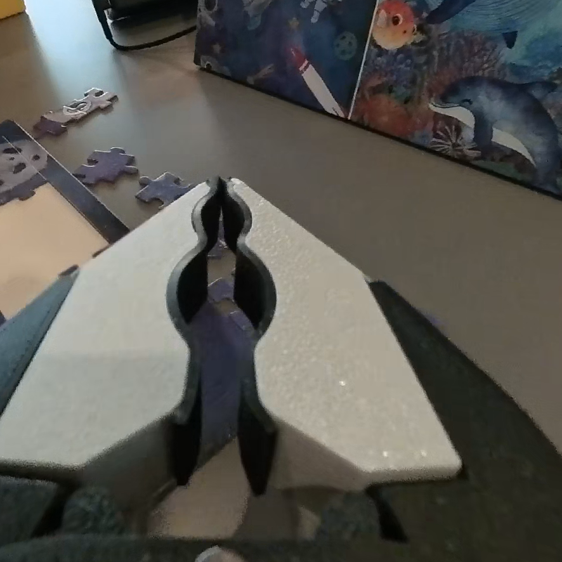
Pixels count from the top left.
- Using depth, how far is the spot at pixel [6, 300] from the matte grey-beige tabletop near [439, 279] in millimeters? A rough figure will do. Don't use digits.
- Two hundred seven millimetres
- From the viewpoint of this shot, is the spot at pixel [264, 153] under 200 millimetres away? True or false?
- False
- Which object, the spot at pixel [47, 476] or the matte grey-beige tabletop near [439, 279], has more distance to the camera?
- The matte grey-beige tabletop near [439, 279]
- nearer the camera? the spot at pixel [307, 358] or the spot at pixel [6, 300]
- The spot at pixel [307, 358]
- how far away is the spot at pixel [95, 487] from the camera in this shot
(in millimeters) A rough figure will do. Don't use digits.
- Sixty-four millimetres
